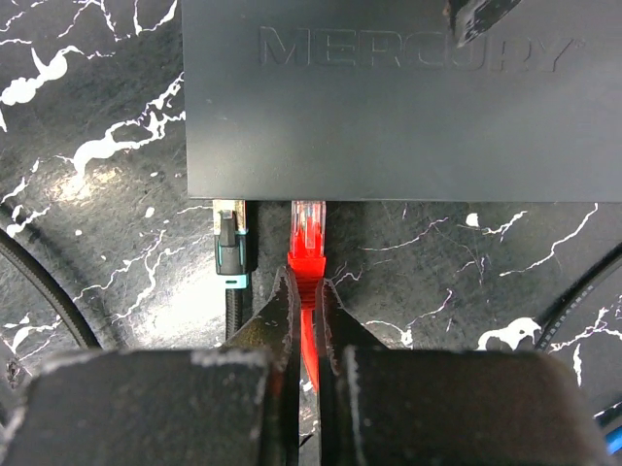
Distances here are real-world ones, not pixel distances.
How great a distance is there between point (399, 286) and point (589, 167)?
0.082 metres

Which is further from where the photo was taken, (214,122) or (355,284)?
(355,284)

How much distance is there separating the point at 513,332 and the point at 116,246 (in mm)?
175

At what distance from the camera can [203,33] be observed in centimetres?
12.0

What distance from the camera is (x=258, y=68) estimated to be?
0.400 ft

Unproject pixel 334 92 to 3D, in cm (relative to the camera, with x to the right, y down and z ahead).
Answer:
(0.7, -4.8, 12.5)

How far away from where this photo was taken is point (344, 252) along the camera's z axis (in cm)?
15.9

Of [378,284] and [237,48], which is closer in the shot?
[237,48]

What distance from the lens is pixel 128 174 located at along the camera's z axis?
15.0 centimetres

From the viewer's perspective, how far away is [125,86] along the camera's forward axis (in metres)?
0.145

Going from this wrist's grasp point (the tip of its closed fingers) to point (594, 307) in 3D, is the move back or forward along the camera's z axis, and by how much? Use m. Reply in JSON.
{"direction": "forward", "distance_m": 0.020}

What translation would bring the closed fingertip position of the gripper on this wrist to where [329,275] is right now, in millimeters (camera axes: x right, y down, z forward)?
(8, -3, 11)

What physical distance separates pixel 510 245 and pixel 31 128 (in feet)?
0.654

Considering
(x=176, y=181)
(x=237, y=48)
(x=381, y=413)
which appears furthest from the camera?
(x=176, y=181)

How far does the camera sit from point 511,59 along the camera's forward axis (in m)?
0.126

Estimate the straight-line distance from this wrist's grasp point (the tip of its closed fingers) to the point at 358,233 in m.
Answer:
0.030

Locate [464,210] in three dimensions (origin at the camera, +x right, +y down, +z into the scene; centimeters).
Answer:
(6.3, -1.1, 15.9)

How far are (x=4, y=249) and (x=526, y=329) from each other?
0.720 feet

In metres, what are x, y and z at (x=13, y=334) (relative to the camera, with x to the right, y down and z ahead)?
(-0.126, 0.041, 0.157)

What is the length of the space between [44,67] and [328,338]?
0.148 m

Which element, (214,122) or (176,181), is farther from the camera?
(176,181)

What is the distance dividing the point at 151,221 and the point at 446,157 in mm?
115

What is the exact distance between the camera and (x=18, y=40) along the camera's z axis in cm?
14.0

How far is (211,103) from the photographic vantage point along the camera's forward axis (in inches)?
4.85

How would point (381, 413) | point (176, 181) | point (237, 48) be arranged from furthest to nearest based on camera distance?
point (176, 181) > point (237, 48) > point (381, 413)

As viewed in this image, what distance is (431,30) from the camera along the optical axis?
12.4 centimetres

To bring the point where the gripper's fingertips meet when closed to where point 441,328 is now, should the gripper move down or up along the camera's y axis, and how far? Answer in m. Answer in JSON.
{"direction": "down", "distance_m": 0.021}
